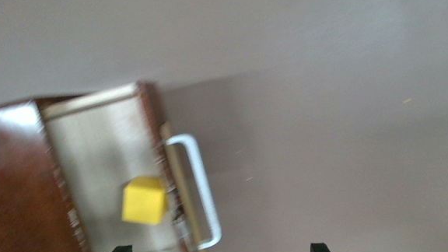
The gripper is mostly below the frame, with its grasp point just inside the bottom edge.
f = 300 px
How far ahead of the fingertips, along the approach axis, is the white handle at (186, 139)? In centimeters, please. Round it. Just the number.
26
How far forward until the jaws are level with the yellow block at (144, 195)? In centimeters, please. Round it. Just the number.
24
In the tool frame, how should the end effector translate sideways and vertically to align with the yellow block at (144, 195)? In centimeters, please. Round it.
left by 12 / down by 4
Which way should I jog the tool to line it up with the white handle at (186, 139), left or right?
left
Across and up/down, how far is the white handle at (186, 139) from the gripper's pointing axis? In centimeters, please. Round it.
left by 6 / up by 3
